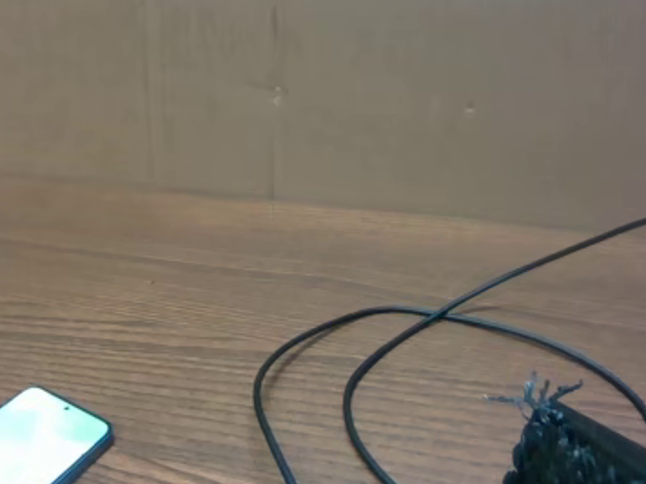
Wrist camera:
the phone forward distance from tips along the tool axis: 180 mm
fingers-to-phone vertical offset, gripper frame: 188 mm down
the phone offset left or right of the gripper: 116 mm to the left
